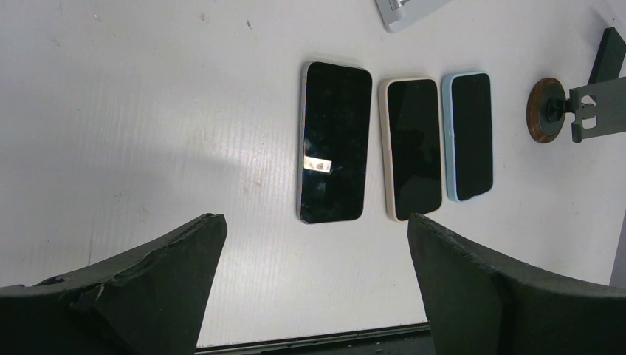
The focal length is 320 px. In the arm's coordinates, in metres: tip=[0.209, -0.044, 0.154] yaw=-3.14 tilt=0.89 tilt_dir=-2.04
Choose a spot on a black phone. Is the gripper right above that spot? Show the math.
Black phone: pixel (410, 122)
Spot straight below the gripper: (237, 187)
Error right in the image ≈ 0.176 m
Error up in the image ≈ 0.059 m
Image right, in the arm's axes = (cos(yaw), sin(yaw)) = (cos(-3.14), sin(-3.14)) = (-1.000, -0.002)
Image up, in the arm's axes = (-sin(yaw), cos(yaw)) = (0.002, -1.000)
Move = error right × image right + error up × image up = 0.176 × (-1.000, -0.002) + 0.059 × (0.002, -1.000) = (-0.176, -0.059) m
Target = tip + move = (0.209, -0.044) + (-0.176, -0.059) = (0.033, -0.103) m
Length of the move = √((-0.176)² + (-0.059)²) = 0.186 m
Lined up (within 0.02 m)? 0.186 ≥ 0.02, so no
